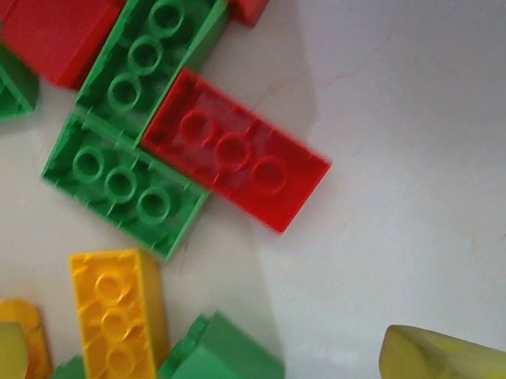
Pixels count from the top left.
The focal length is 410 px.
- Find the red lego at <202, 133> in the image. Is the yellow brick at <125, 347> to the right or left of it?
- left
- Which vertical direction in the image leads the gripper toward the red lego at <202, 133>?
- up
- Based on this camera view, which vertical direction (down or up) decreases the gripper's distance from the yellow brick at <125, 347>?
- down
